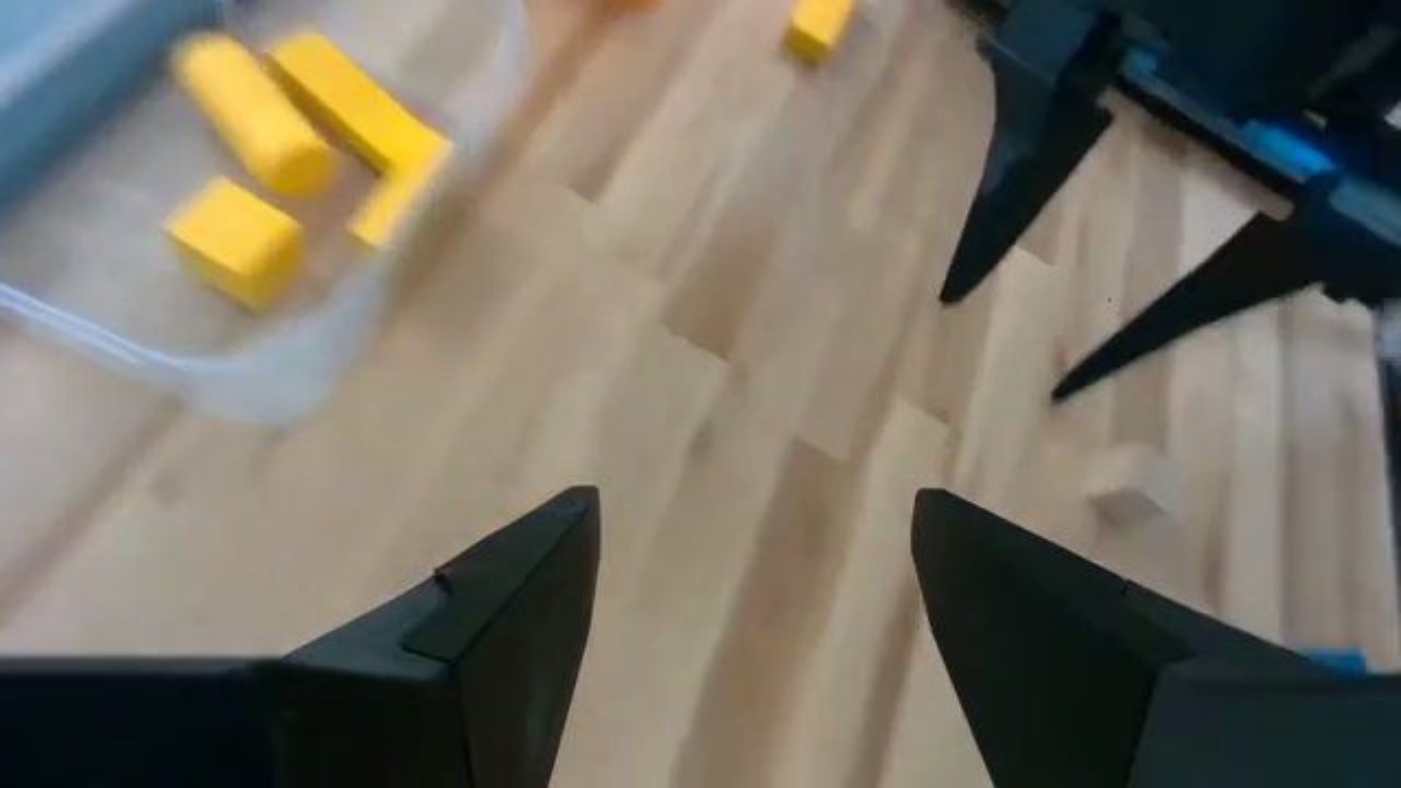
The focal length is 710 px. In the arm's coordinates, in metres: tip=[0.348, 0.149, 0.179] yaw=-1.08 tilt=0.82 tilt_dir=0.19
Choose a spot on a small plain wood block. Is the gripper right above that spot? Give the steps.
Small plain wood block: at (1132, 502)
Where the gripper would land: (587, 641)
Error right in the image: about 0.275 m
Error up in the image: about 0.074 m
Image right, in the arm's axes = (cos(yaw), sin(yaw)) = (cos(-1.08), sin(-1.08)) = (0.471, -0.882)
Image up, in the arm's axes = (-sin(yaw), cos(yaw)) = (0.882, 0.471)
Move = error right * image right + error up * image up = 0.275 * (0.471, -0.882) + 0.074 * (0.882, 0.471) = (0.195, -0.208) m
New position = tip + move = (0.348, 0.149) + (0.195, -0.208) = (0.543, -0.059) m
Length of the move = sqrt(0.195^2 + (-0.208)^2) = 0.285 m
Lined up (within 0.02 m)? 0.285 >= 0.02, so no
